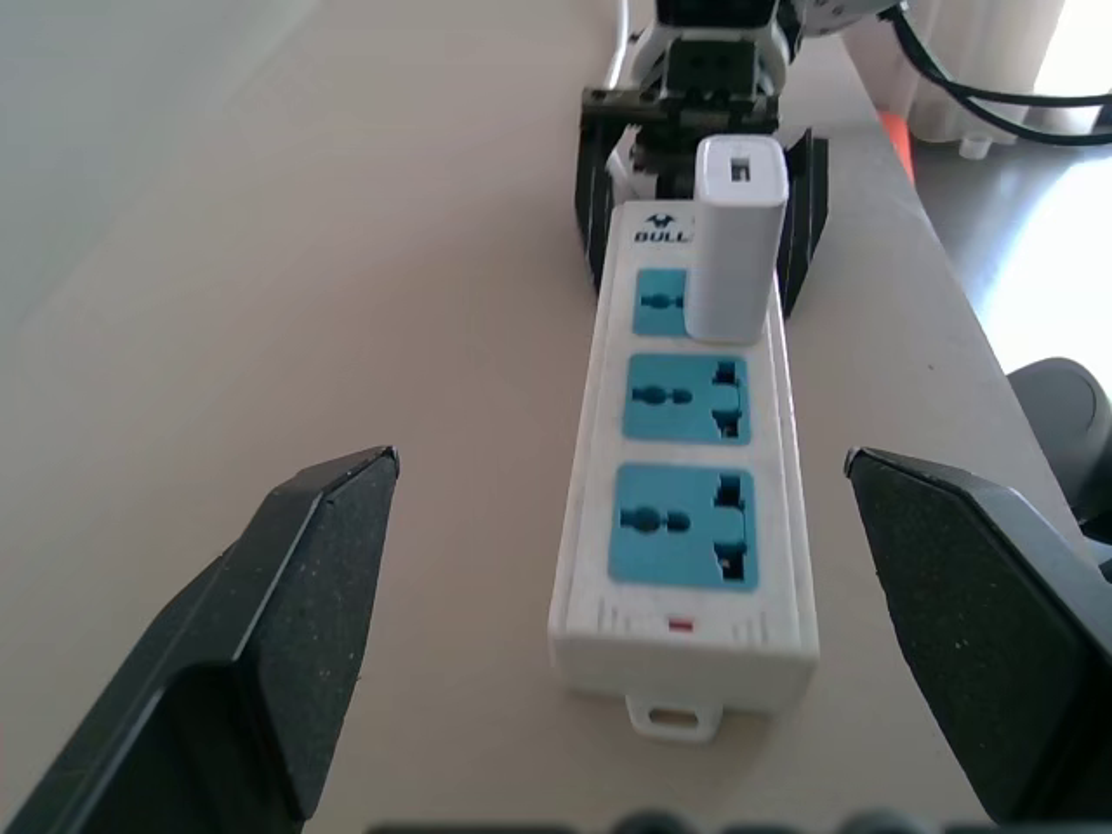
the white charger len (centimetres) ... 5
